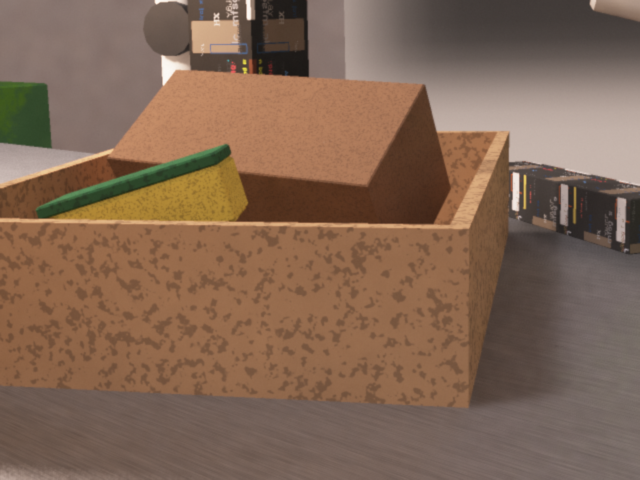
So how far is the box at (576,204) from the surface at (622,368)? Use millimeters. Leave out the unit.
302
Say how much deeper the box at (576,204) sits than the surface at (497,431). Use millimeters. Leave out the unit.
360
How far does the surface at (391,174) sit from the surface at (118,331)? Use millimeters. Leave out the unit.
197
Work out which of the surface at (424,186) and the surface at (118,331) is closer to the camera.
surface at (118,331)
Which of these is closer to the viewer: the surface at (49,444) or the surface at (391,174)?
surface at (49,444)
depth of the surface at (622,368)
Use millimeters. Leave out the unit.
508
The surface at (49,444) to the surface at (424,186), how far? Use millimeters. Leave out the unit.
302
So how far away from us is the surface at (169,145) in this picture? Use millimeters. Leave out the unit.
665
